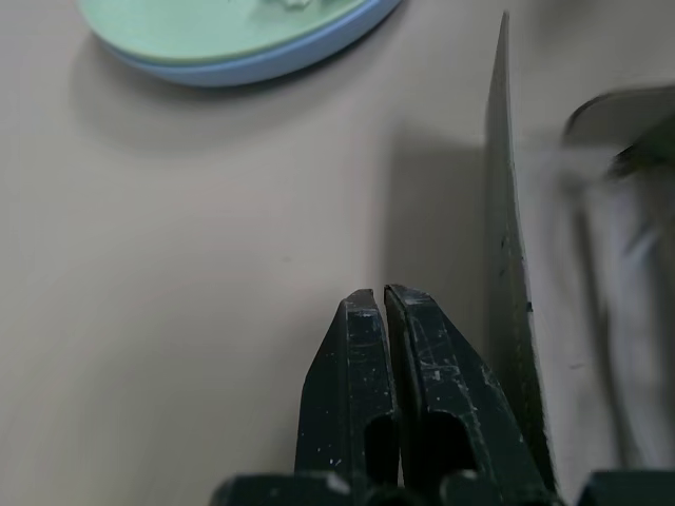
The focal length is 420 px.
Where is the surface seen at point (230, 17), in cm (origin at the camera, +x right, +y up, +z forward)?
(-6.0, 13.0, 22.5)

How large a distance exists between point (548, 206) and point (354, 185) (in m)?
0.068

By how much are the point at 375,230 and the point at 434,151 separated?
0.130 feet

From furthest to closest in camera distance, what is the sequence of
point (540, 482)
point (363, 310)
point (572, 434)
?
1. point (572, 434)
2. point (363, 310)
3. point (540, 482)

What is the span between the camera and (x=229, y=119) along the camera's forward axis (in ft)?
0.637

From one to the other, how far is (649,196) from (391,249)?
8.6 cm

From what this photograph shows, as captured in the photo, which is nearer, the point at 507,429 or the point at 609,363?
the point at 507,429

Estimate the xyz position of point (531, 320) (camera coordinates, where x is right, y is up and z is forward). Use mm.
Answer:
(35, -12, 76)

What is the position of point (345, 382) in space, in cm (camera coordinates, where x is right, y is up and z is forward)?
(0.1, -2.0, 6.6)

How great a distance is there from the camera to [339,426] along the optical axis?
0.197ft

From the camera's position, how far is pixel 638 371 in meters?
0.114

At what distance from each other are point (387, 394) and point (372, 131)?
0.127m

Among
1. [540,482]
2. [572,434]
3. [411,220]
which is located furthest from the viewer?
[411,220]

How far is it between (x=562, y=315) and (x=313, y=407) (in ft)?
0.307

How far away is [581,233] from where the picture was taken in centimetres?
13.5

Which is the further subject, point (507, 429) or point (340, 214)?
point (340, 214)

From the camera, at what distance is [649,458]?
105mm

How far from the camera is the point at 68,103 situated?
9.25 inches

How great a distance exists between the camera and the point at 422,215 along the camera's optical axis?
0.149m

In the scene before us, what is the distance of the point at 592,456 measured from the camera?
0.107m

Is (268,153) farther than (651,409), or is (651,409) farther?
(268,153)

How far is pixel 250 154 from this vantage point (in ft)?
0.593
